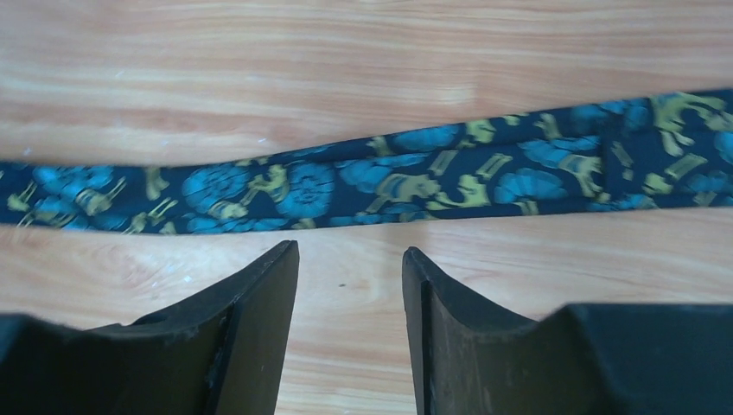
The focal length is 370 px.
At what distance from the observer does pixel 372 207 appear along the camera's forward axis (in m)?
0.230

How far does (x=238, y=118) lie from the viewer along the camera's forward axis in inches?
9.52

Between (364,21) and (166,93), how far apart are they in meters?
0.139

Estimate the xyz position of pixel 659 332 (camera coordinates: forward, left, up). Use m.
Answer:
(0.032, -0.026, -0.011)

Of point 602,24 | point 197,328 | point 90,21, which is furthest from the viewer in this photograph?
point 90,21

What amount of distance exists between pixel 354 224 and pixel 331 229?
0.016m

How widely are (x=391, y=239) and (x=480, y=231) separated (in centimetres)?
5.4

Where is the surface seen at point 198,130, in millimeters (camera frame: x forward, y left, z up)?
(245, 109, 49)

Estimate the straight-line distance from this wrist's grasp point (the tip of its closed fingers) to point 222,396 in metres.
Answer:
0.083

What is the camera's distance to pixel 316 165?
231 mm

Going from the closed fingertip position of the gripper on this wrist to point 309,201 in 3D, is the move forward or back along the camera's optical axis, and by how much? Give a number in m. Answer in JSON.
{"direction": "forward", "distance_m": 0.082}

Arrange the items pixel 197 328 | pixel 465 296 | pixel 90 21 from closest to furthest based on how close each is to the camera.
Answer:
pixel 197 328 < pixel 465 296 < pixel 90 21

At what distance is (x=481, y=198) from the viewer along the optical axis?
8.86 inches

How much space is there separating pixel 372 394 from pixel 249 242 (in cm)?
12.8

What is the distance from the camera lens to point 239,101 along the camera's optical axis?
9.50 inches

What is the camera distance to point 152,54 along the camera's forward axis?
0.810ft

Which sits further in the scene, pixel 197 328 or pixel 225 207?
pixel 225 207

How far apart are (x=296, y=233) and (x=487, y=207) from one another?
12.1 centimetres

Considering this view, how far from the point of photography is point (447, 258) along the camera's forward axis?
230mm

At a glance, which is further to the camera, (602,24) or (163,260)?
(163,260)

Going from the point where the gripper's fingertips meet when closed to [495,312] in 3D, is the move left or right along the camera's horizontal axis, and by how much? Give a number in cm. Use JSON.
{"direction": "right", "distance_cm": 3.4}

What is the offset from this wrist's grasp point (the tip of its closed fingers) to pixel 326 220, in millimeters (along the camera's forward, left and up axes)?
(84, 17, 9)

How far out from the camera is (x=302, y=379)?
0.244 metres

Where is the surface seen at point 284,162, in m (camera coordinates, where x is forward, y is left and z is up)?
(0.234, 0.049, 0.027)

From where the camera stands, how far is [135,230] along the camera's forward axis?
0.809 ft

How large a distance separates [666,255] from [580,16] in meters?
0.149

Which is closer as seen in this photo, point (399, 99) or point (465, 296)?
point (465, 296)
